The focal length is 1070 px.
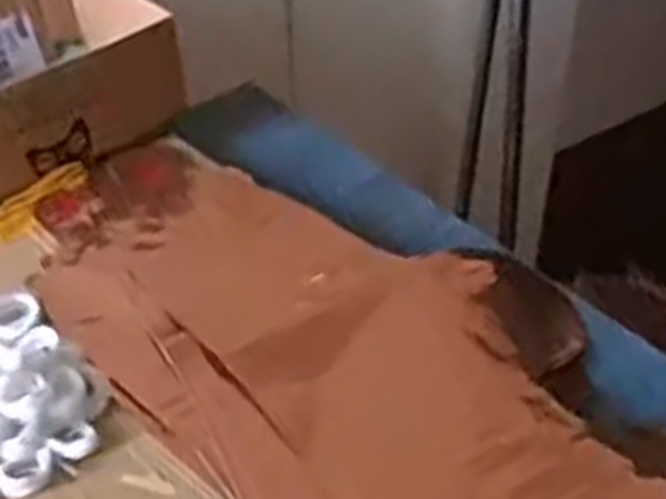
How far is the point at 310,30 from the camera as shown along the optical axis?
1110 mm

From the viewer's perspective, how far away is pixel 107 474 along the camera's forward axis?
48.3 cm

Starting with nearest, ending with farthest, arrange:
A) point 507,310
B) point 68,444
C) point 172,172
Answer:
point 68,444 < point 507,310 < point 172,172

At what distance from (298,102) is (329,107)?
0.036m

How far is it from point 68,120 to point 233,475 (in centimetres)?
27.1

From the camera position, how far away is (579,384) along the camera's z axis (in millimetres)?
528

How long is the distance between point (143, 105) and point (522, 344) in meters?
0.282

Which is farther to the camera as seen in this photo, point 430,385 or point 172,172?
point 172,172

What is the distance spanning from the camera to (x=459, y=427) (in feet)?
1.631

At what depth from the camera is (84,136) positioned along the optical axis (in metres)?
0.658

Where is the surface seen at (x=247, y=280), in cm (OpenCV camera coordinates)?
(-4.5, 1.7, 56.7)

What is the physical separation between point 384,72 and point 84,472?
0.761 m

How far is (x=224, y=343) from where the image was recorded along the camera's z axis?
1.762 feet

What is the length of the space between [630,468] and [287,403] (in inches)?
6.43

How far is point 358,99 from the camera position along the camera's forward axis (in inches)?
46.08

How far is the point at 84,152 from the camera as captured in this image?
2.168 ft

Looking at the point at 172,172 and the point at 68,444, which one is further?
the point at 172,172

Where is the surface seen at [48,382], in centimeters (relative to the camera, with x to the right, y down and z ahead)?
(-13.3, 6.2, 49.9)

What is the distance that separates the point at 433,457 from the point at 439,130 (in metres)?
0.781

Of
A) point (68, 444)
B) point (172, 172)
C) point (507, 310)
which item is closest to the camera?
point (68, 444)

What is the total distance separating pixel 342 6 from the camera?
1.114 m

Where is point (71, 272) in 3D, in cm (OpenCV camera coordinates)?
(-14.1, 1.3, 58.4)

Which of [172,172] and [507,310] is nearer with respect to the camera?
[507,310]
